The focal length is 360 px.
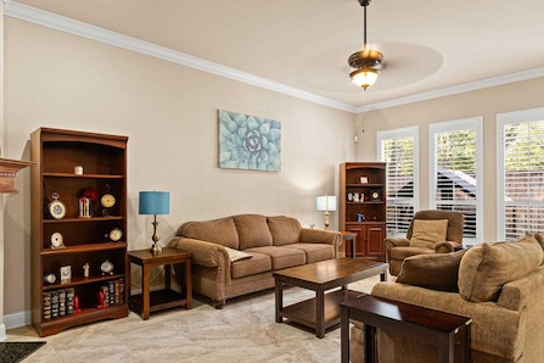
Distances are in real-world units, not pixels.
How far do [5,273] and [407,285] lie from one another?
3.43 metres

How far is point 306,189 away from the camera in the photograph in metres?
6.25

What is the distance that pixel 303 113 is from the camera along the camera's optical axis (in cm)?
625

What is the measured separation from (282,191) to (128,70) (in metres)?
2.89

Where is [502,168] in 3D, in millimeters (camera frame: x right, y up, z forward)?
(3397, 180, 5377)

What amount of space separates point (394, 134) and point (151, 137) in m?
4.40

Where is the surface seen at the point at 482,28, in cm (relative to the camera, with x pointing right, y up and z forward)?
(220, 159, 387)

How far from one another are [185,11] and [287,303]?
322 cm

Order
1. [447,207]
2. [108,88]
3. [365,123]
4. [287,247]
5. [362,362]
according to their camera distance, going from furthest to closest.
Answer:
[365,123]
[447,207]
[287,247]
[108,88]
[362,362]

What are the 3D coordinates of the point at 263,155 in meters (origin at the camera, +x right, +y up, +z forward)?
(-0.13, 0.39, 5.52)

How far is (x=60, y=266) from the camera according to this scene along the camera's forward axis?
3.49 metres

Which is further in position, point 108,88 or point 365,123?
point 365,123

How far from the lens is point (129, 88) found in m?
4.12

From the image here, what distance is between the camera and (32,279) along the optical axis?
11.0ft

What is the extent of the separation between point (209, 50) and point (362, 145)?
12.6 ft

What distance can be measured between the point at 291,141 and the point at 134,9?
3.18 meters

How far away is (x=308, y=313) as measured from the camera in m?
3.38

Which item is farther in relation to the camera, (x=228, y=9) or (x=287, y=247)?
(x=287, y=247)

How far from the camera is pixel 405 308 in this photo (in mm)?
1945

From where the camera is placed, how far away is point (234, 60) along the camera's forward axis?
4751mm

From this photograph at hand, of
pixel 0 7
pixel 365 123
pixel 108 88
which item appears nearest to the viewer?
pixel 0 7

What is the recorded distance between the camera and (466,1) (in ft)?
11.0
